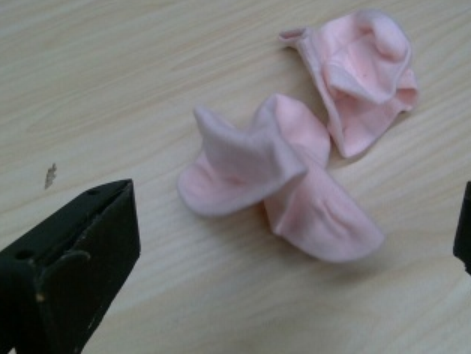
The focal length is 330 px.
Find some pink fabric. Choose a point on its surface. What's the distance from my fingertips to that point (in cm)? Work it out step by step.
Where the fingertips would meet: pixel (296, 192), depth ≈ 11.2 cm
Pink fabric: pixel (354, 51), depth ≈ 19.9 cm
Ahead = object depth − fingertip depth = 19.9 − 11.2 = 8.7 cm
Right of the fingertips ≈ 4.4 cm
Down from the fingertips ≈ -8.2 cm
Distance = √(ahead² + right² + down²) = √(8.7² + 4.4² + (-8.2)²) = 12.7 cm
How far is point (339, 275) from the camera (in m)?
0.161
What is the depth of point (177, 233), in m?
0.173
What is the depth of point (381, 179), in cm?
18.0
